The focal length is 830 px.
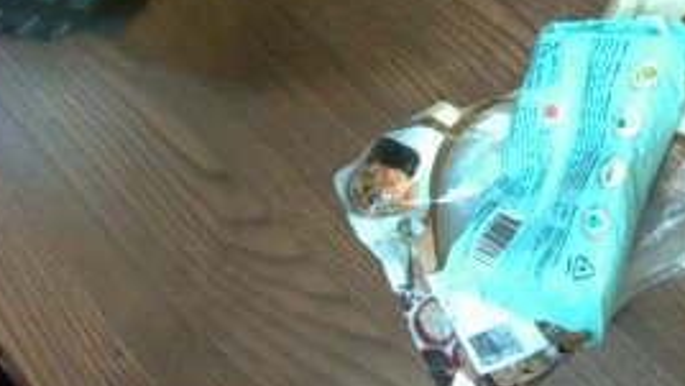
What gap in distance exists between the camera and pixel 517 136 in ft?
1.125

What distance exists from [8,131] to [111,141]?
0.093 metres

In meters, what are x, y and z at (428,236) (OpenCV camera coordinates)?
(0.039, 0.019, 0.366)

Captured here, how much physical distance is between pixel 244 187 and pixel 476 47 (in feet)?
0.491

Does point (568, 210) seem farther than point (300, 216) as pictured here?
No

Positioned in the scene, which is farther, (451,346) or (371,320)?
(371,320)

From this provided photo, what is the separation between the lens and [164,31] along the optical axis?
49.5 centimetres

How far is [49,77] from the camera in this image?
1.778ft

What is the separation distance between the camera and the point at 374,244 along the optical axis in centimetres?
37.9

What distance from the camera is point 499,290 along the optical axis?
12.87 inches

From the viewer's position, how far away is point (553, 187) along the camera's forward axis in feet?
1.056

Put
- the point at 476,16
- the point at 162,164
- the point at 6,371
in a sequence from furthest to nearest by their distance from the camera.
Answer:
the point at 6,371 → the point at 162,164 → the point at 476,16

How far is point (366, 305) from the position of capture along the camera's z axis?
1.358 ft

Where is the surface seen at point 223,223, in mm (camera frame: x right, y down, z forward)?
(-64, 17, 463)

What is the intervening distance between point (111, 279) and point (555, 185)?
290 mm

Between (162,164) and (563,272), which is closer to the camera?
(563,272)

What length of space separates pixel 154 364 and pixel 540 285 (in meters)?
0.259

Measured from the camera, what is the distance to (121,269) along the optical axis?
0.500 m

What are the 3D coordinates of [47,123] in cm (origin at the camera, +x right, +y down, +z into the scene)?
(-18.6, -4.4, 54.0)

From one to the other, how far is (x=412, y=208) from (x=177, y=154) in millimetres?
171

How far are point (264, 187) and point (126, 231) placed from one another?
0.332ft

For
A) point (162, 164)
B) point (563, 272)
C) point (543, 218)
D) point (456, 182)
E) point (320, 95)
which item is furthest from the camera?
point (162, 164)

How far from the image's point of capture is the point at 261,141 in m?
0.454
